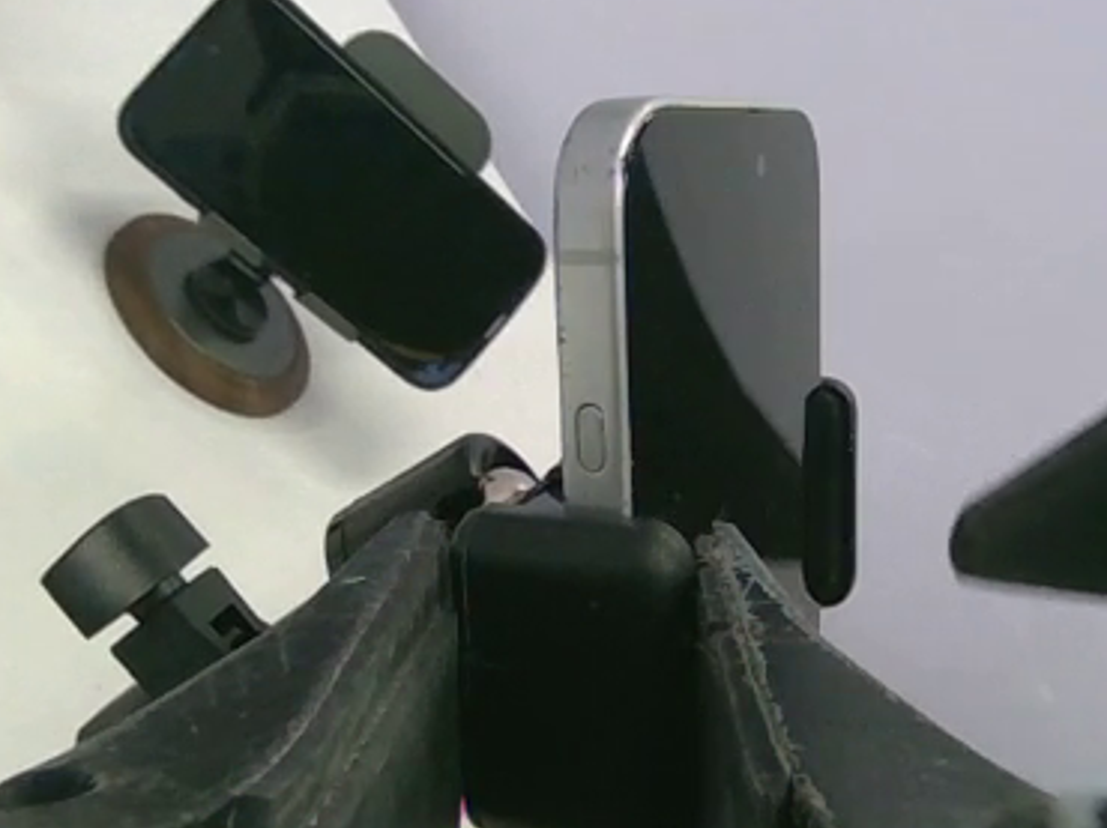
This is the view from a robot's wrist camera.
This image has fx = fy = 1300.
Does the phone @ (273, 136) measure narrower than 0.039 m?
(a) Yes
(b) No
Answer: (b)
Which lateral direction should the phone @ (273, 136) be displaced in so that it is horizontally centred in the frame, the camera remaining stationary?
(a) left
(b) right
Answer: (b)
